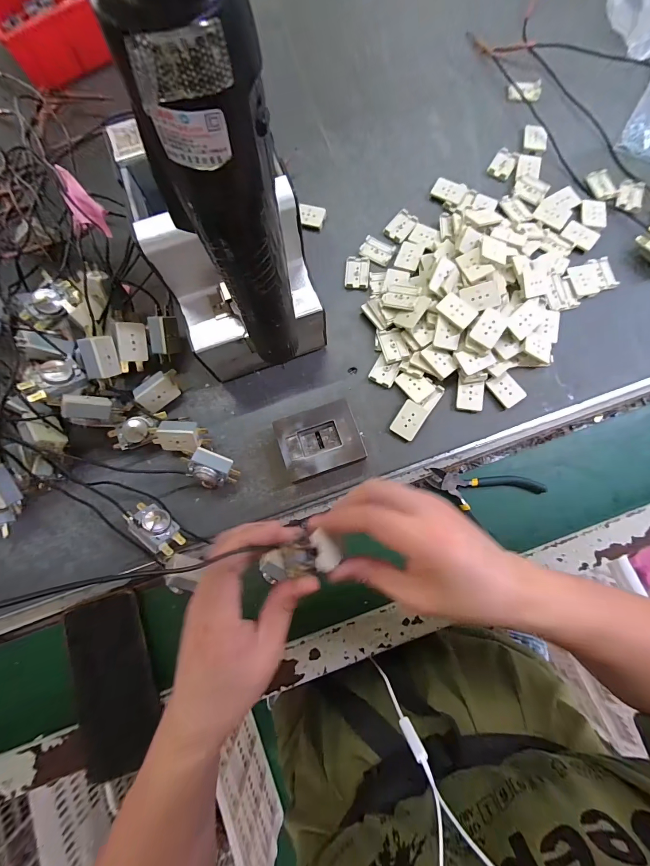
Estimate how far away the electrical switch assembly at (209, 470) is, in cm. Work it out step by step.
Endpoints: (188, 461), (235, 481)
Actual size ≈ 5.2 cm
Size in pixels = √((235 - 188)² + (481 - 461)²) = 51 px
Focal length ≈ 340 px
Distance from the camera = focal length · actual size / size in pixels = 340 · 5.2 / 51 = 34.7 cm
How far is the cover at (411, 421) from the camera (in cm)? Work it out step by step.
Endpoints: (419, 404), (399, 437)
Actual size ≈ 4.1 cm
Size in pixels = √((419 - 399)² + (437 - 404)²) = 39 px
Distance from the camera = focal length · actual size / size in pixels = 340 · 4.1 / 39 = 35.7 cm
